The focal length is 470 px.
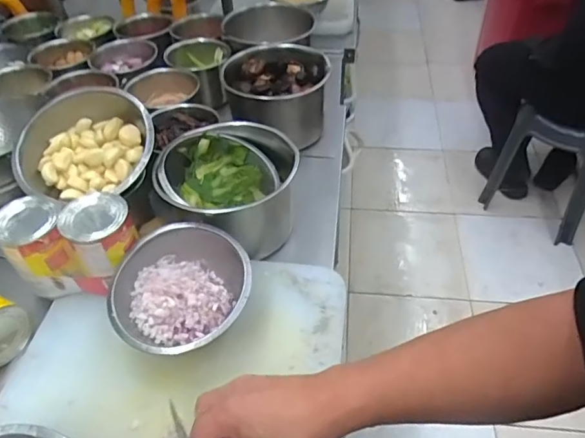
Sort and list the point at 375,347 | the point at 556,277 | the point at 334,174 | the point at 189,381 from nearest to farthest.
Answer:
the point at 189,381
the point at 334,174
the point at 375,347
the point at 556,277

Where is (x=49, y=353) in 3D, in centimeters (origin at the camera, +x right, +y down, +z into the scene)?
(-26.4, 14.7, 51.2)

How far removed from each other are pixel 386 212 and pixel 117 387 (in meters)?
1.510

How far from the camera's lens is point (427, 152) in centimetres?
214.6

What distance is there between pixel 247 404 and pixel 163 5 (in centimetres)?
89.0

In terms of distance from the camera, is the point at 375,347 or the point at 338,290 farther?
the point at 375,347

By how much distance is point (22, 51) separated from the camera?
932 mm

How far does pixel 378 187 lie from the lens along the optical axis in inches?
75.16

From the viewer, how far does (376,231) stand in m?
1.789

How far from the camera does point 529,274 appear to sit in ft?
5.483

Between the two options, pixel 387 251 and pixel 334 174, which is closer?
pixel 334 174

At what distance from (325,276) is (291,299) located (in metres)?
0.051

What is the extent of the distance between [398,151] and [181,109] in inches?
62.12

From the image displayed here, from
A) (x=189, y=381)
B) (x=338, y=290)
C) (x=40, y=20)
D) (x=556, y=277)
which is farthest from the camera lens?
(x=556, y=277)

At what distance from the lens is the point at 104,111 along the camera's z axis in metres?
0.636

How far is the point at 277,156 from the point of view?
63.3 cm

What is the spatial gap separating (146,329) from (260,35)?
0.714 metres

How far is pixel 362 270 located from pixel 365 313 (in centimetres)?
17.9

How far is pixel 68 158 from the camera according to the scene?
590 millimetres

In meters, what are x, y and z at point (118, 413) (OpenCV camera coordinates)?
(-0.173, 0.194, 0.469)

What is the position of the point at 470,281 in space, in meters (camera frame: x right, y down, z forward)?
(0.628, 0.220, 1.660)

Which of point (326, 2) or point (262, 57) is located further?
point (326, 2)

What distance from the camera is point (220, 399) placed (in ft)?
1.271
